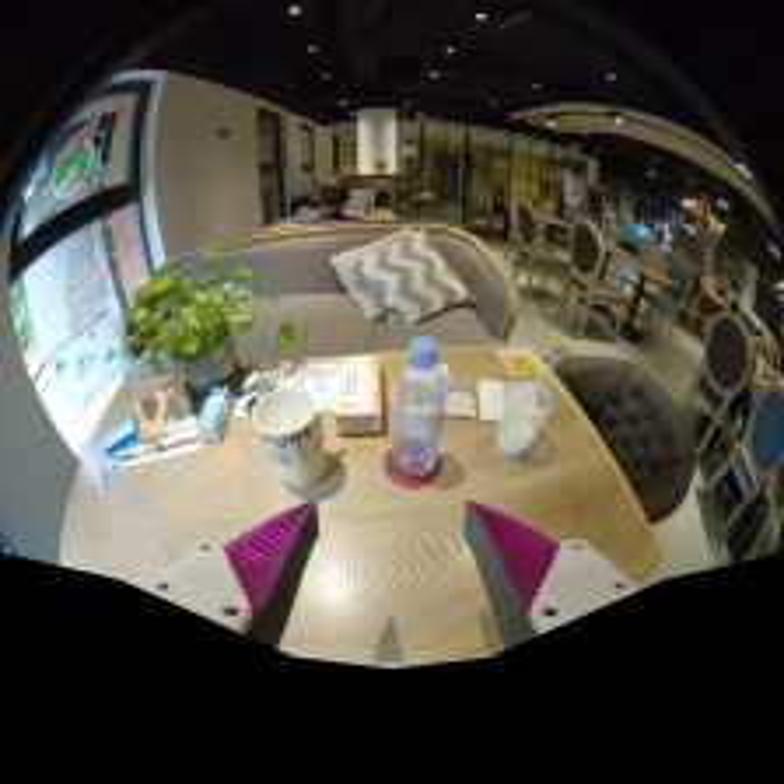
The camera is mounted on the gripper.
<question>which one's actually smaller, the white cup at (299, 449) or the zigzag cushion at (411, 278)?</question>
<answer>white cup</answer>
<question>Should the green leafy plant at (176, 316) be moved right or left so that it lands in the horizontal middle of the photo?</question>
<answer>right</answer>
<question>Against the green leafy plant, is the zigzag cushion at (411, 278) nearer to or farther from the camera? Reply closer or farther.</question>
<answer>farther</answer>
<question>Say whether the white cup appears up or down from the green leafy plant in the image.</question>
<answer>down</answer>
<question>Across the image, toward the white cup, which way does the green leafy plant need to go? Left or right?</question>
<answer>right</answer>
